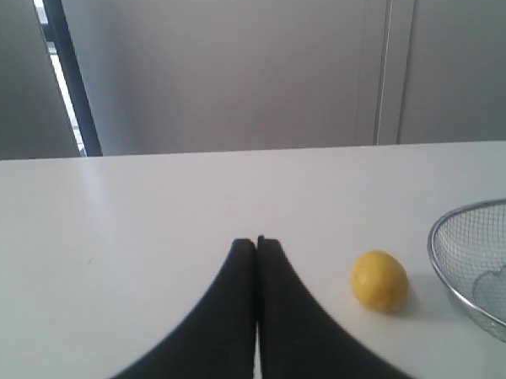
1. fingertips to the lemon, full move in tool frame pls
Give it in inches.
4.8 right, 7.1 down, 9.2 forward
